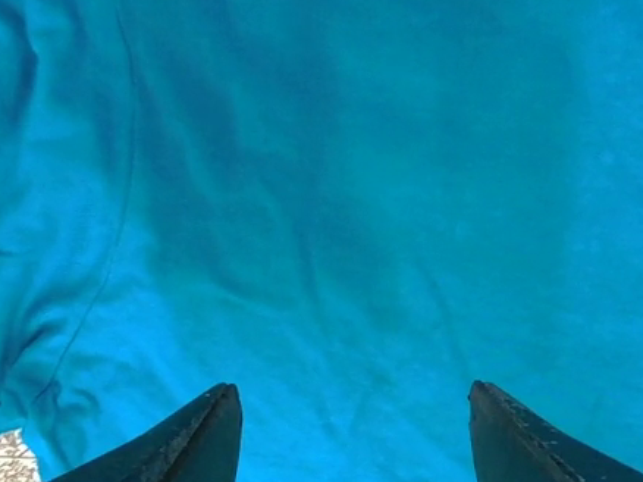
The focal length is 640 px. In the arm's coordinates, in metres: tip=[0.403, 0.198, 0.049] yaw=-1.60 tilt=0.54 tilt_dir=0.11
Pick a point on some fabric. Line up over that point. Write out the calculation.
Fabric: at (361, 184)
Spot straight below the gripper: (367, 333)
Error right in the image: about -0.001 m
Error up in the image: about 0.044 m
Image right, in the arm's axes = (cos(yaw), sin(yaw)) = (cos(-1.60), sin(-1.60)) = (-0.029, -1.000)
Image up, in the arm's axes = (-sin(yaw), cos(yaw)) = (1.000, -0.029)
Move = error right * image right + error up * image up = -0.001 * (-0.029, -1.000) + 0.044 * (1.000, -0.029) = (0.044, 0.000) m
Goal = tip + move = (0.403, 0.198) + (0.044, 0.000) = (0.447, 0.198) m
Distance to move = sqrt(0.044^2 + 0.000^2) = 0.044 m
Already lined up (within 0.02 m)? 0.044 >= 0.02, so no
